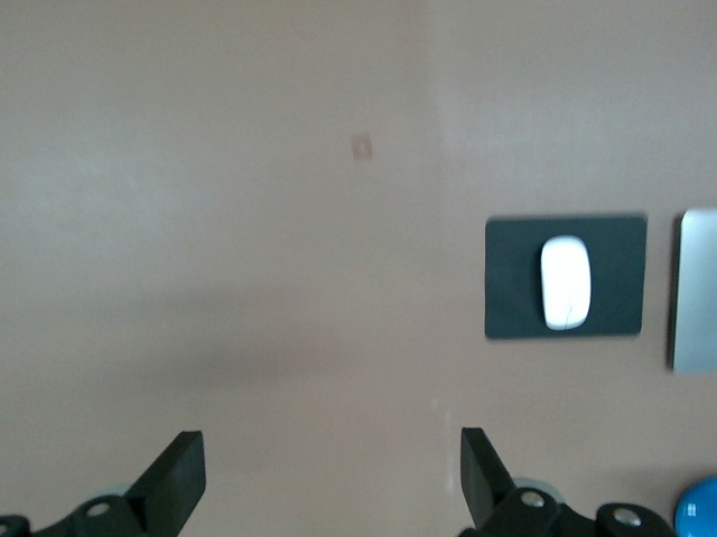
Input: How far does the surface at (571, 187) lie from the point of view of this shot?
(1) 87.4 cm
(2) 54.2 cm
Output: 2
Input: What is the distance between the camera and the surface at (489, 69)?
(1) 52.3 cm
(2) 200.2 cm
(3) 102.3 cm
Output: 1
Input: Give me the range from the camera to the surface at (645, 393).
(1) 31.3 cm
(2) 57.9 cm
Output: 2
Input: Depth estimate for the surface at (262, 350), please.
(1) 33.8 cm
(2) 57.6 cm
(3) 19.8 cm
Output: 2
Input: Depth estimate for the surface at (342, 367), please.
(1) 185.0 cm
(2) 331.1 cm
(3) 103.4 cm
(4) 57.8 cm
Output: 4
